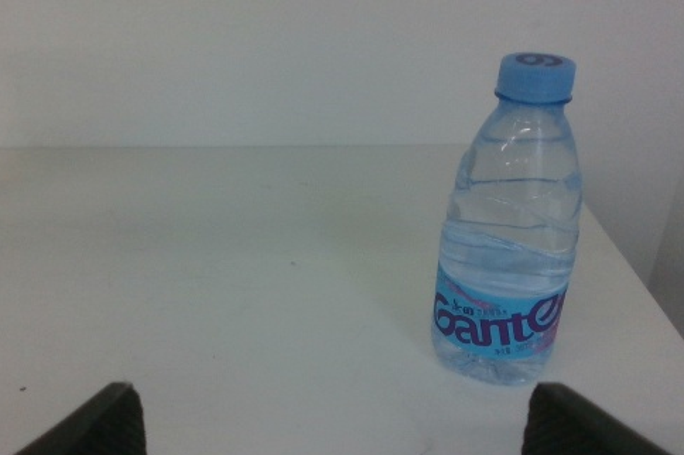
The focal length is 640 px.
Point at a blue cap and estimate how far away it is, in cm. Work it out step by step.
Pixel: (536, 77)
Edge pixels: (499, 72), (573, 84)
Apparent span = √((573 − 499)² + (84 − 72)²) = 75 px
Actual span ≈ 3.0 cm
Distance = focal length × actual span ÷ apparent span = 640 × 3.0 ÷ 75 = 25.6 cm
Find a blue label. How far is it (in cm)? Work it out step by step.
Pixel: (502, 327)
Edge pixels: (434, 308), (557, 326)
Apparent span = √((557 − 434)² + (326 − 308)²) = 124 px
Actual span ≈ 6.1 cm
Distance = focal length × actual span ÷ apparent span = 640 × 6.1 ÷ 124 = 31.5 cm
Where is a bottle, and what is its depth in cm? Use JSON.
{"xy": [510, 225], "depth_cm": 29.3}
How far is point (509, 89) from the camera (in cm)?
27.1
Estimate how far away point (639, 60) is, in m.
0.596
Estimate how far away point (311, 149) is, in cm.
63.6
